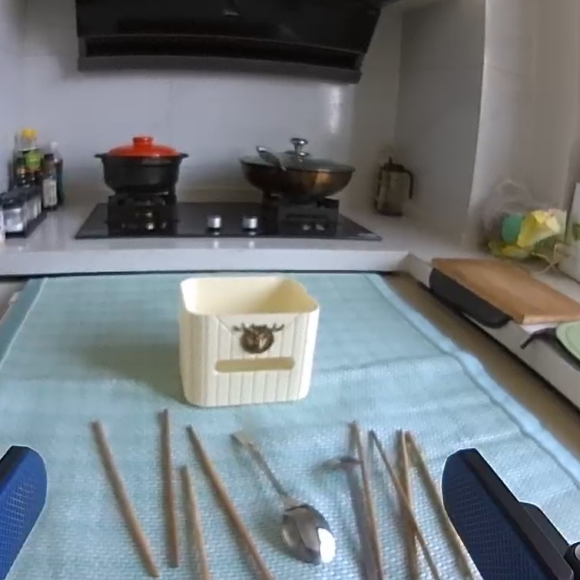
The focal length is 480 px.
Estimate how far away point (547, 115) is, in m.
0.993
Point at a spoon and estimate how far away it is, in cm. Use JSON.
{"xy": [306, 531], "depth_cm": 38.0}
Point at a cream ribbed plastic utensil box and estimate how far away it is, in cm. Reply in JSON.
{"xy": [246, 329], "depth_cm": 53.7}
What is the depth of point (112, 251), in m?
0.965
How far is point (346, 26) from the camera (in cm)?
119.9
